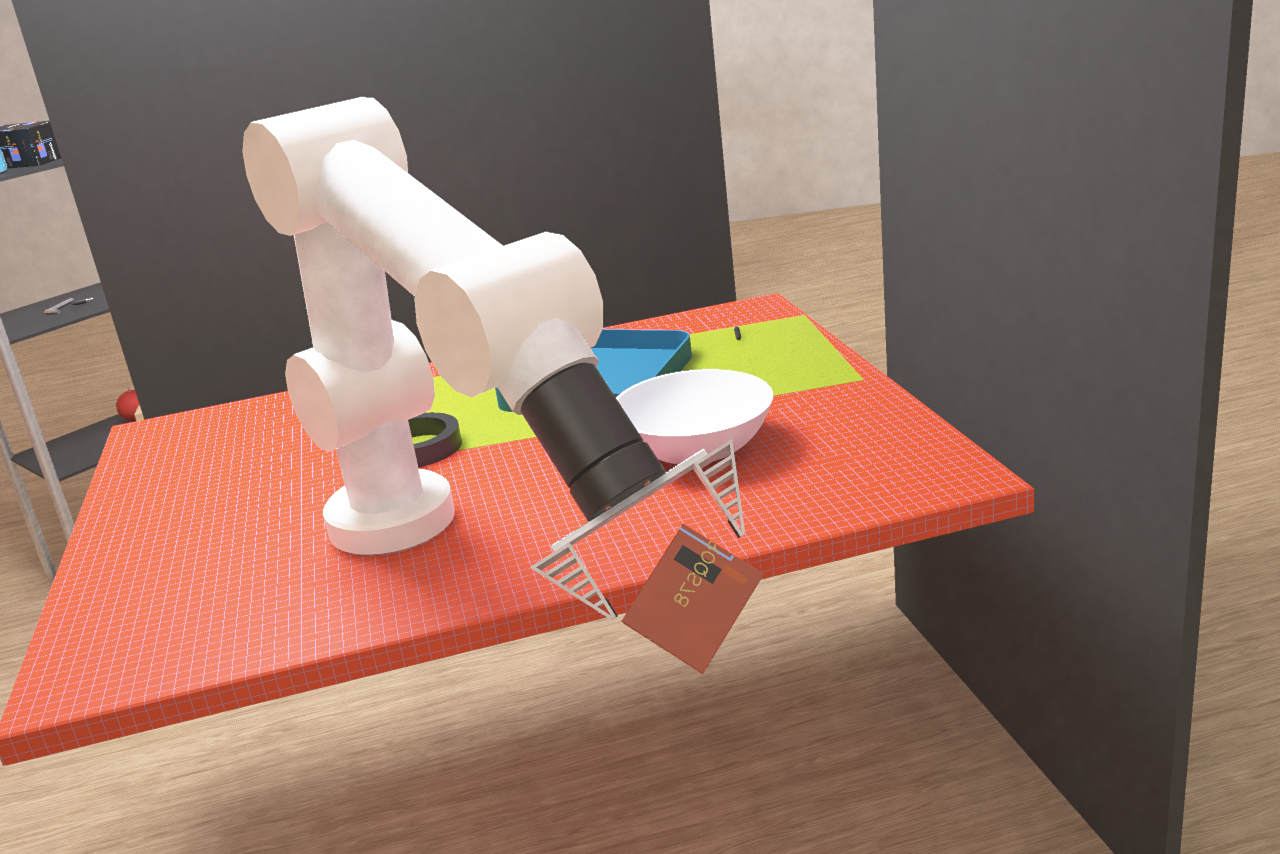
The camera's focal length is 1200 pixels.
[request] Can you see whether the box at [692, 598] or the bowl at [697, 411] is farther from the camera?
Options: the box | the bowl
[reply] the bowl
[request] How far away from the viewer does point [831, 451] sit?
Options: 3.62 m | 2.56 m | 1.82 m | 1.29 m
[reply] 1.29 m
[request] In this picture, how far from the camera is point [1119, 401]?
Options: 0.81 m | 1.30 m
[reply] 1.30 m
